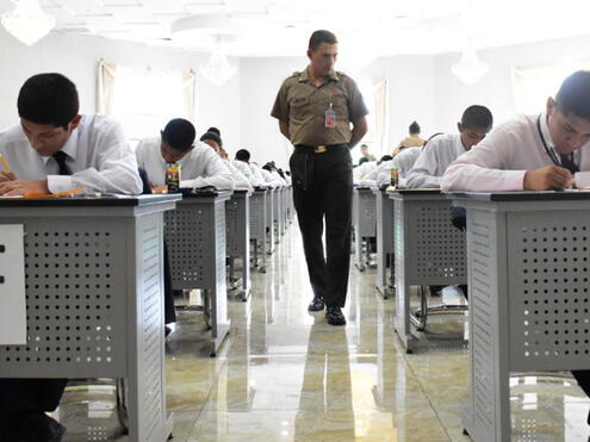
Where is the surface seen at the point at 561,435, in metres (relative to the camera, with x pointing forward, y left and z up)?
(1.69, -0.75, -0.60)

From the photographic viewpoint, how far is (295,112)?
324cm

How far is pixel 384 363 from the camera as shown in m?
2.44

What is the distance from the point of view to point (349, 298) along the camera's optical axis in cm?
397

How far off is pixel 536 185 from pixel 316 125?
1.72 metres

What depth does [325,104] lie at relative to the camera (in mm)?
3147

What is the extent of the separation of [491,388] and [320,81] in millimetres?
2095

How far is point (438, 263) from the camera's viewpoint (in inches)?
108

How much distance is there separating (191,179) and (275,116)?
0.61m

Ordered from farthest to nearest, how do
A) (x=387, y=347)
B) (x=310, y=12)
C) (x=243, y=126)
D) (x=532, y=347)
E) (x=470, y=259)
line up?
(x=243, y=126), (x=310, y=12), (x=387, y=347), (x=470, y=259), (x=532, y=347)

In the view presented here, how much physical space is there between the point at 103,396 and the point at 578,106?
175cm

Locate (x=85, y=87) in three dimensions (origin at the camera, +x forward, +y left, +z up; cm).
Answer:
(1223, 413, 263)

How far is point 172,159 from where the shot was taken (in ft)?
10.4

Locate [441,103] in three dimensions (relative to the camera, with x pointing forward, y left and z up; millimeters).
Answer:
(13923, -3352, 2697)

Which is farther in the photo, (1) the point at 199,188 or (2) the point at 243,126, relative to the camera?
(2) the point at 243,126

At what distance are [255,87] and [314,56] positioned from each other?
37.7 feet

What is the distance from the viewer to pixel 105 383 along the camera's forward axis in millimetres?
2266

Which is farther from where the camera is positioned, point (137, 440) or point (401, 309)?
point (401, 309)

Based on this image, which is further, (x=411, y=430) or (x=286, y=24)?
(x=286, y=24)

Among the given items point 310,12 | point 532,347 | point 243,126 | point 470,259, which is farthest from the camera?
point 243,126

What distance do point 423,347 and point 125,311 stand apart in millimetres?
1616

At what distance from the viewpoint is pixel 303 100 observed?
10.5 ft

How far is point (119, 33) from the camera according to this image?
11.8 metres
